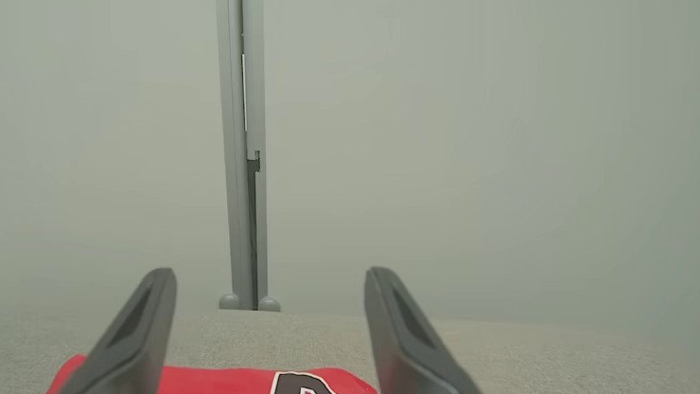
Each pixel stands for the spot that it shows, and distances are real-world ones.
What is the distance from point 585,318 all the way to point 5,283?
3.477 feet

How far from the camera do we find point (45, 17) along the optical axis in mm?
703

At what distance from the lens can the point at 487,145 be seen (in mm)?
768

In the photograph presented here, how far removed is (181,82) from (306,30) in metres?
0.215

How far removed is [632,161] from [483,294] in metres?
0.291

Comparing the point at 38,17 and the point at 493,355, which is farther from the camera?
the point at 38,17

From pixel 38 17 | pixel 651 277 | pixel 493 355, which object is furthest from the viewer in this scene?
pixel 651 277

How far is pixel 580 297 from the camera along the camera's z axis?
82.8cm

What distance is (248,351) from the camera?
39.7 centimetres

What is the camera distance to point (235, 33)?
2.393 ft

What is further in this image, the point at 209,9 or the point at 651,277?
the point at 651,277

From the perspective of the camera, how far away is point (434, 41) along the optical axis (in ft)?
2.401

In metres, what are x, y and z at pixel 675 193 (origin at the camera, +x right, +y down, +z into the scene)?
(0.481, -0.002, 0.787)

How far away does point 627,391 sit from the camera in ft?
1.299

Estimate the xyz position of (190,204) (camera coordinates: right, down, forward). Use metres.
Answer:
(-0.278, 0.011, 0.785)

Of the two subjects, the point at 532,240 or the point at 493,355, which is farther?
the point at 532,240

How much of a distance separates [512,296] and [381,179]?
0.298 meters

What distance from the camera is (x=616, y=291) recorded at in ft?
2.709

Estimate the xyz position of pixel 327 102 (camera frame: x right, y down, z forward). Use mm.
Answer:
(-37, -146, 748)

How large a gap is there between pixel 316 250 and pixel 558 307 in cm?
41.1

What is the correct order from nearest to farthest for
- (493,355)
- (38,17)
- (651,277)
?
(493,355) → (38,17) → (651,277)

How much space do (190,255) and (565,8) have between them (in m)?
0.688

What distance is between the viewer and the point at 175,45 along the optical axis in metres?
0.726
